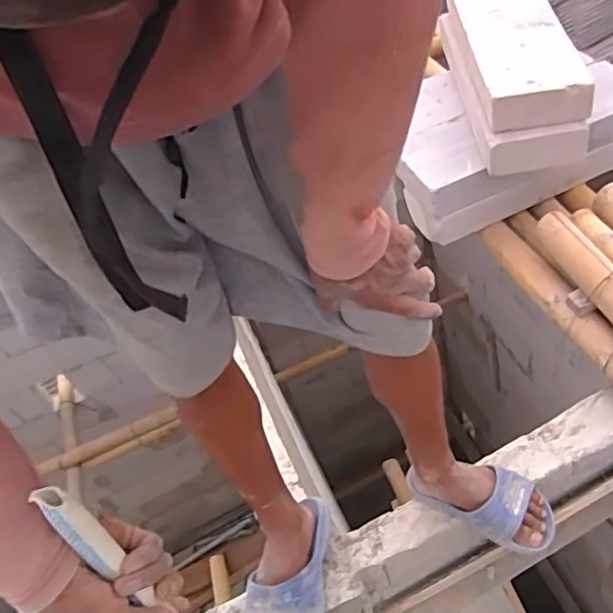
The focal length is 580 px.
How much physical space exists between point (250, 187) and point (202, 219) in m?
0.053

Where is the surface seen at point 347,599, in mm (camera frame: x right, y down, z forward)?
(67, 458, 859)

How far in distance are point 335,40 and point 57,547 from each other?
376 mm

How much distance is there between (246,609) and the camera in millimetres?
868

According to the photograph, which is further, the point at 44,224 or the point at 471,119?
the point at 471,119

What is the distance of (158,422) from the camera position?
2.839 meters

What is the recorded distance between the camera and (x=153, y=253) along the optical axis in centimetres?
57.7

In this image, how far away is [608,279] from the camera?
935 mm

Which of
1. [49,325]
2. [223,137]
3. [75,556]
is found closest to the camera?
[75,556]

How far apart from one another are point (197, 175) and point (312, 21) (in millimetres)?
229

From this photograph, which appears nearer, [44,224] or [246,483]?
[44,224]

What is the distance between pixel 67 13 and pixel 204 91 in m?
0.208

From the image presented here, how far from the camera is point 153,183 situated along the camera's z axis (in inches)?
21.17

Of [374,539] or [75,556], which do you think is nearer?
[75,556]

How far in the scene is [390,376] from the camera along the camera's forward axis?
0.751m

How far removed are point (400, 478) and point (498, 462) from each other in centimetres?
133.1

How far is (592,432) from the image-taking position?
0.929 m

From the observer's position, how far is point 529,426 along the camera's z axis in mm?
2641

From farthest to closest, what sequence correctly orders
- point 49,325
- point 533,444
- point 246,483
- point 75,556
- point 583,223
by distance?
point 583,223, point 533,444, point 246,483, point 49,325, point 75,556

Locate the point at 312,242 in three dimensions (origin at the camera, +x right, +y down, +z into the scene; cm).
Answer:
(1.3, -5.0, 51.7)

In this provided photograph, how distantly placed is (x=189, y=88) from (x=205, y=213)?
111 millimetres

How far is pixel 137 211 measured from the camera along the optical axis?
56.5cm

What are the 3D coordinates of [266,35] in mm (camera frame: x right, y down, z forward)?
(-20, -202, 493)
